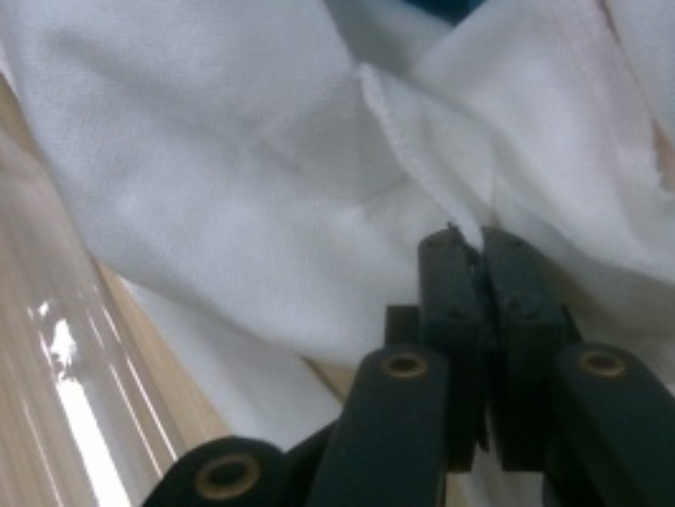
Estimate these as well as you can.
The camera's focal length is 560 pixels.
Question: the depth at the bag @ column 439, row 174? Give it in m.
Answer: roughly 0.115 metres

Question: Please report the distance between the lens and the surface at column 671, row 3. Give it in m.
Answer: roughly 0.103 metres

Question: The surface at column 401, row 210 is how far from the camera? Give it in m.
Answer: roughly 0.121 metres

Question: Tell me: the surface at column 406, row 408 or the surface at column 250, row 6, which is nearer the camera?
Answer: the surface at column 406, row 408

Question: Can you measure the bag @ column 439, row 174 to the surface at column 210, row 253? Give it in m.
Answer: roughly 0.050 metres

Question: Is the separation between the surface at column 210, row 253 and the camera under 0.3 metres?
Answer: yes

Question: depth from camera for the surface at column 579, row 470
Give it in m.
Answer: roughly 0.065 metres

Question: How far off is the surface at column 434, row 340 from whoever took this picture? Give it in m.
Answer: roughly 0.076 metres

